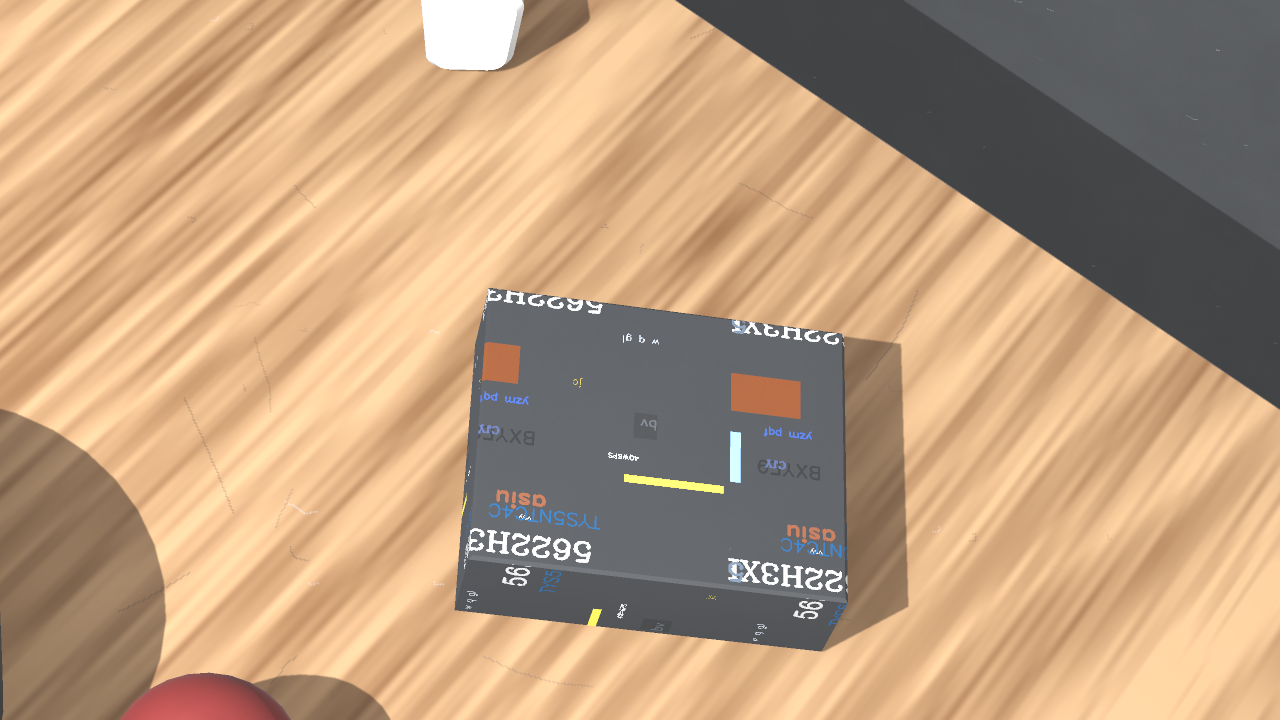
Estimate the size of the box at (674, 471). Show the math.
Real span ≈ 9.0 cm
Edge pixels: (467, 448), (845, 491)
Span in pixels = √((845 − 467)² + (491 − 448)²) = 380 px
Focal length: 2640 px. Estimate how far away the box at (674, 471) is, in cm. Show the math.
Depth = focal length × real span / span in pixels = 2640 × 9.0 / 380 = 62.5 cm
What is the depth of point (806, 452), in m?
0.627
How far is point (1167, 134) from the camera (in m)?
1.118
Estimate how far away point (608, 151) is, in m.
0.699
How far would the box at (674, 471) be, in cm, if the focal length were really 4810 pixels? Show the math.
Depth = focal length × real span / span in pixels = 4810 × 9.0 / 380 = 113.9 cm
